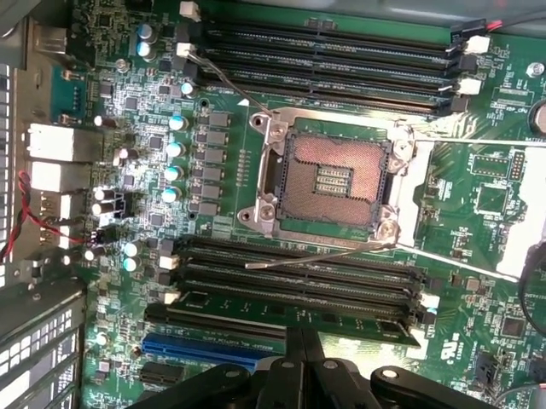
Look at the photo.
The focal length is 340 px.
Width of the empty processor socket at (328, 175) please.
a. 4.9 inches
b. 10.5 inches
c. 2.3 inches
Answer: c
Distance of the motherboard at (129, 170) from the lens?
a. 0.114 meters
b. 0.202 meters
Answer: b
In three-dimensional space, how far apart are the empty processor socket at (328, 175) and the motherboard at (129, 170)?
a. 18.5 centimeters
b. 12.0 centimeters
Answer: b
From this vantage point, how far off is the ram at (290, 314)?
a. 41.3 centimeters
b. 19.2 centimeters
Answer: b
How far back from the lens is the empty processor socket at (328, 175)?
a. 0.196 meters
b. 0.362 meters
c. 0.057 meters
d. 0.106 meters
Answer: a
